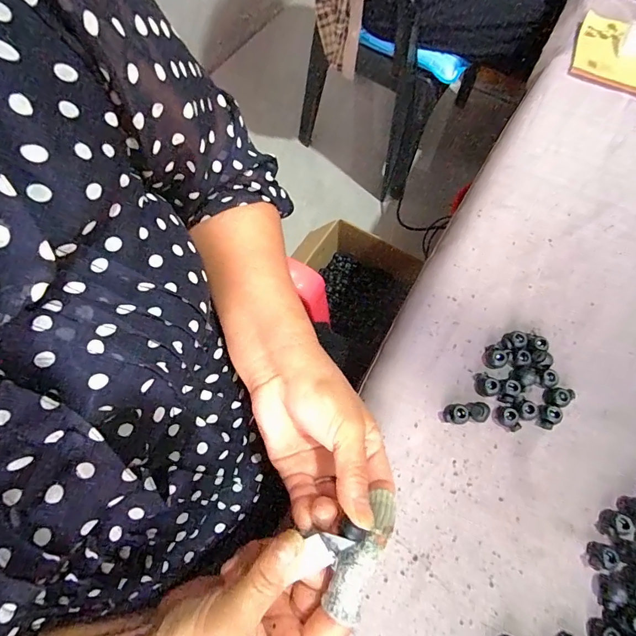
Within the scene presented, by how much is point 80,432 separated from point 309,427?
125 millimetres

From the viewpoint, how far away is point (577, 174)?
41.4 centimetres

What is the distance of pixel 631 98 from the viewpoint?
0.458 metres

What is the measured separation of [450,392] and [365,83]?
46.61 inches

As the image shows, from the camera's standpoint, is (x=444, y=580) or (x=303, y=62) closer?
(x=444, y=580)

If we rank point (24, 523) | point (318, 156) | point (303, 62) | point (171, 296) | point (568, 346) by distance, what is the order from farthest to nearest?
point (303, 62) > point (318, 156) > point (568, 346) > point (171, 296) > point (24, 523)

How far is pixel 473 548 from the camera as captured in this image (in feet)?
0.948

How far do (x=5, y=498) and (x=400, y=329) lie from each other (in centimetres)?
28.1

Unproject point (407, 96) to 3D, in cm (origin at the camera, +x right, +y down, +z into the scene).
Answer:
(19.3, -48.0, 86.3)

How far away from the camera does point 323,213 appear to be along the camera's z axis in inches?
43.07

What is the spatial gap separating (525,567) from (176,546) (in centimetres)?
25.2

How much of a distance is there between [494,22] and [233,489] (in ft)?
2.957

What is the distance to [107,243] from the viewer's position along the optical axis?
0.657 ft

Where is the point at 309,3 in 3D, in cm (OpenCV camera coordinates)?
(-2.8, -110.0, 139.0)

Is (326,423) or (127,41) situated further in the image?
(326,423)

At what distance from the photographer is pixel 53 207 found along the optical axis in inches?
6.44

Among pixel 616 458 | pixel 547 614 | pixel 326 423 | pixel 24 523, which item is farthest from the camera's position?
pixel 616 458

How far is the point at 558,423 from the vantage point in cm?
31.5

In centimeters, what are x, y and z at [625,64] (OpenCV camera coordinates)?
(37.4, -30.8, 48.4)

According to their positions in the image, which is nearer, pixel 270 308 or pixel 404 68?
pixel 270 308

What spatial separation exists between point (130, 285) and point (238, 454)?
168mm

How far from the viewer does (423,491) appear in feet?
0.991

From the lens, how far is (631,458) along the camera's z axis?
1.023ft
